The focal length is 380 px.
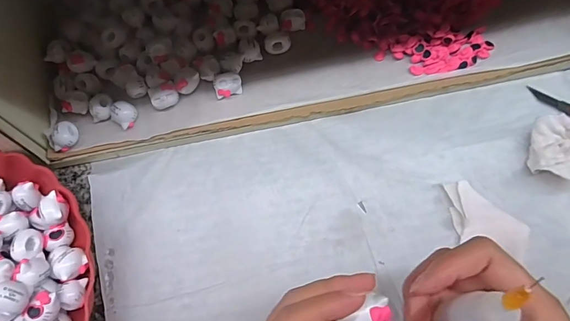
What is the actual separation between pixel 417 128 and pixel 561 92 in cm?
13.8

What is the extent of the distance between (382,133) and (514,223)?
0.12 m

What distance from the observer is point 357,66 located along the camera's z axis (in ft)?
1.22

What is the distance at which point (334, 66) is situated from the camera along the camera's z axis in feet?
1.23

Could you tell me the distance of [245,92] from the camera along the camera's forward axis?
1.186ft

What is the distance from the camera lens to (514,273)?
19.9 centimetres

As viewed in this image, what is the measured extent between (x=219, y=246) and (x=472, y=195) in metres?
0.21

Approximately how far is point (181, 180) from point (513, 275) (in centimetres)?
24.8

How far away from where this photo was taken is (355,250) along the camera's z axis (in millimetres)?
316

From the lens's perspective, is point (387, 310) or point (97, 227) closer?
point (387, 310)

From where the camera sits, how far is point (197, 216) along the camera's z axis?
1.075ft

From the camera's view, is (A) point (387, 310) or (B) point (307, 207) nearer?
(A) point (387, 310)

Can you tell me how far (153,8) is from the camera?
14.71 inches

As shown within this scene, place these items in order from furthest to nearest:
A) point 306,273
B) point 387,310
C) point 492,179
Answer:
point 492,179, point 306,273, point 387,310

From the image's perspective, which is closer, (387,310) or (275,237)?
(387,310)

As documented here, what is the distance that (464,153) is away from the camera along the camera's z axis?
13.70 inches

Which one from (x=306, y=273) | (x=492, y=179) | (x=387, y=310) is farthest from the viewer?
(x=492, y=179)

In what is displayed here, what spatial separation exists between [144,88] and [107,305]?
0.19m

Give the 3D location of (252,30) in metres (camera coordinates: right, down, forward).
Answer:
(-0.034, -0.132, 0.377)

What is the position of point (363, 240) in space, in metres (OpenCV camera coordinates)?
(0.061, 0.063, 0.319)

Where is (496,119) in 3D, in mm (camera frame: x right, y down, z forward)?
(187, -38, 366)

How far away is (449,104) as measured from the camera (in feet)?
1.22

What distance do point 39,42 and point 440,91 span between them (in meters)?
0.38
